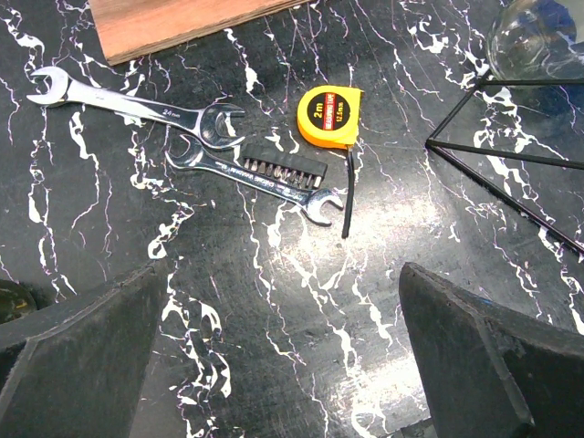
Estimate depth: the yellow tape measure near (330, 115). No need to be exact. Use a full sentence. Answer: From the viewpoint of this photo, the yellow tape measure near (330, 115) is 14 inches away.
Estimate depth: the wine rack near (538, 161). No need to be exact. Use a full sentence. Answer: From the viewpoint of this photo, the wine rack near (538, 161) is 14 inches away.
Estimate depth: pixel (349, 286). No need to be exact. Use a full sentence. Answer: From the viewpoint of this photo, pixel (349, 286) is 13 inches away.
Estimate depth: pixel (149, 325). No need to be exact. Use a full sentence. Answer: From the viewpoint of this photo, pixel (149, 325) is 5 inches away.
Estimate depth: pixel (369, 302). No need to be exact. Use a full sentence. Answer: From the viewpoint of this photo, pixel (369, 302) is 13 inches away.
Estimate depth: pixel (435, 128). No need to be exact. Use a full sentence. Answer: From the viewpoint of this photo, pixel (435, 128) is 15 inches away.
